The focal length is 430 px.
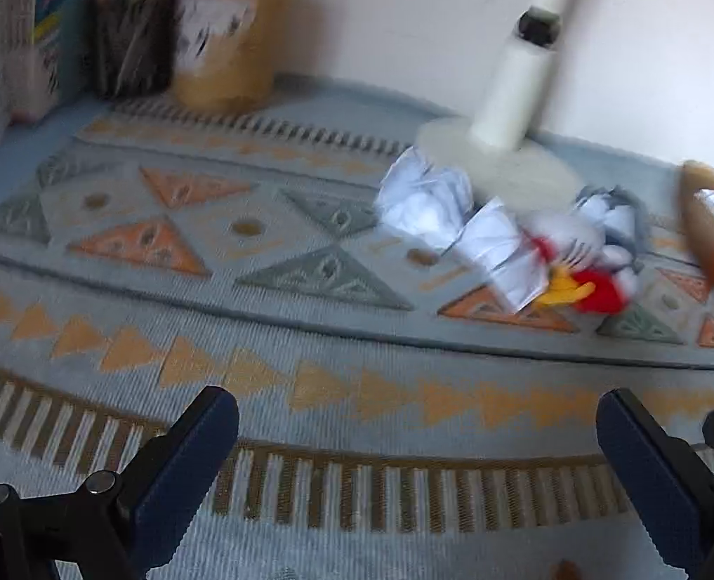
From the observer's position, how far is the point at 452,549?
127 millimetres

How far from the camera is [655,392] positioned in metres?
0.195

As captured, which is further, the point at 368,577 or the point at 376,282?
the point at 376,282

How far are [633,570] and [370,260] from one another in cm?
20.1

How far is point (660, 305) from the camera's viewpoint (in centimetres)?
25.7

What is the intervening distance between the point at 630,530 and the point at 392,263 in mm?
180

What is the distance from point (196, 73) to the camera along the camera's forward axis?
302 mm

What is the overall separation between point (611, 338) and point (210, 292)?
0.222 meters

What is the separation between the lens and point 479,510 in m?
0.139

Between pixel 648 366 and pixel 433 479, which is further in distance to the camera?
pixel 648 366

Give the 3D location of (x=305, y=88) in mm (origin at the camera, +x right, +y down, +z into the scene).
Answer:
(-56, -199, 396)

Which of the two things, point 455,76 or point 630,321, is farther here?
point 455,76

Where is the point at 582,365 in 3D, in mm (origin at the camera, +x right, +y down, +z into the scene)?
(117, 41, 203)

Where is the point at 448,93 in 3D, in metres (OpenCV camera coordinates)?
(0.089, -0.198, 0.397)

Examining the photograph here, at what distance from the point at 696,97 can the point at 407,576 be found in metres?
0.548

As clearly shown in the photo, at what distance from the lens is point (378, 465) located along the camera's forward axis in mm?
148

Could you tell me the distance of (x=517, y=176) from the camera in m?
0.318

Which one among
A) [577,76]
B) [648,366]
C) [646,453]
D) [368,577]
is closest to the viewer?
[646,453]

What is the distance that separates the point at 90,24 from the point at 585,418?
48.3cm

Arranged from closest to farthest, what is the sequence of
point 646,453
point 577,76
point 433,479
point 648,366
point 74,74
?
1. point 646,453
2. point 433,479
3. point 648,366
4. point 74,74
5. point 577,76

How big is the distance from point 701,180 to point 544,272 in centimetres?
29.9

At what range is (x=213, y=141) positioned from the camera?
0.296 metres

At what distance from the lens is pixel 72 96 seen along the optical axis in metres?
0.315
